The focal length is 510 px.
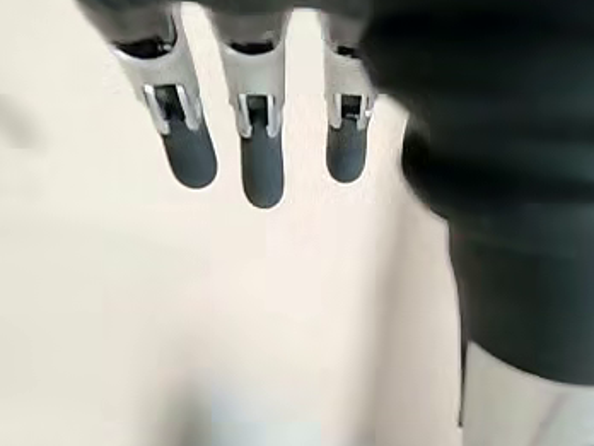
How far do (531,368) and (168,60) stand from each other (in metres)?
0.112

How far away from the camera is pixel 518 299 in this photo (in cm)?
6.1

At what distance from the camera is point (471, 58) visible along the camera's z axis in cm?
5.2

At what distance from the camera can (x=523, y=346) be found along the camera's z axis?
0.209 ft

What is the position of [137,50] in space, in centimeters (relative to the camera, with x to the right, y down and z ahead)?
(-3.7, -3.9, 13.0)

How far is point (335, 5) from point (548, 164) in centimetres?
3.6

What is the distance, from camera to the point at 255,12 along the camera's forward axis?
8.4 centimetres

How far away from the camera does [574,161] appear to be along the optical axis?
0.051m

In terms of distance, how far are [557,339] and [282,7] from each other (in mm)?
60

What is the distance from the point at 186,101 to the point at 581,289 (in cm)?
12.4

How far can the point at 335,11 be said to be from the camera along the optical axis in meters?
0.074

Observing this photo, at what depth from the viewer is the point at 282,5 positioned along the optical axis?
0.262ft

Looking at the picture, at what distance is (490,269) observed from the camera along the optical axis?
0.062 metres

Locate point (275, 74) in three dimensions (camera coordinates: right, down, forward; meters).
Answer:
(-0.006, -0.043, 0.163)

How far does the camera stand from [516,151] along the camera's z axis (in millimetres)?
53

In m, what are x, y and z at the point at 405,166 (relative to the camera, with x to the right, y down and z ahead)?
(0.015, -0.008, 0.070)
